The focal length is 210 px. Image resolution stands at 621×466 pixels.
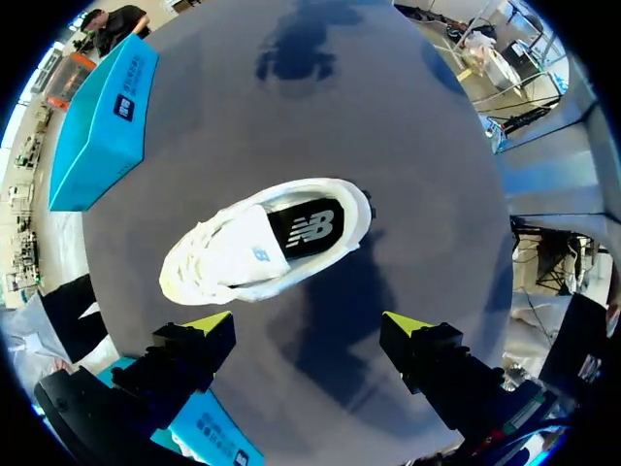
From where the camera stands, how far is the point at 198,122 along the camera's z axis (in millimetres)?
269

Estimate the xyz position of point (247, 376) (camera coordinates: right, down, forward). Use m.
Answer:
(-0.105, 0.238, 0.283)

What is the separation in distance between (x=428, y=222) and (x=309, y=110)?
0.779 ft

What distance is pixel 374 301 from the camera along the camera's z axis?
26.7 cm

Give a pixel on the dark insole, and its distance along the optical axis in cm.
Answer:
(309, 227), 22.2 cm

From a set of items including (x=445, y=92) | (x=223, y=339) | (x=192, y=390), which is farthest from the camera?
(x=445, y=92)

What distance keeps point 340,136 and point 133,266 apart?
0.434 metres

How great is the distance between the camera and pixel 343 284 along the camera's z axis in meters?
0.268

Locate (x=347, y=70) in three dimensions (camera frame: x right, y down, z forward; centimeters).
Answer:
(6.4, -27.7, 25.1)

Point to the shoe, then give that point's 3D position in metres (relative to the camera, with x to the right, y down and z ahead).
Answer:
(262, 242), at (-0.041, 0.004, 0.178)

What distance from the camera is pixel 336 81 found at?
254 mm

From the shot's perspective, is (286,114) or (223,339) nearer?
(223,339)

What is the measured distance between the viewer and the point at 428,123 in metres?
0.249

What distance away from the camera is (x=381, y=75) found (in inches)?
9.76

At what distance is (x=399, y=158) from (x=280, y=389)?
1.359ft

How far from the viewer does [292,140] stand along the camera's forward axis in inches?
10.35

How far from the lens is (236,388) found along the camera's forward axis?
0.940 ft

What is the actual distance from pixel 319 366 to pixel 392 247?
0.212 meters

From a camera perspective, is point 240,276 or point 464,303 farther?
point 464,303
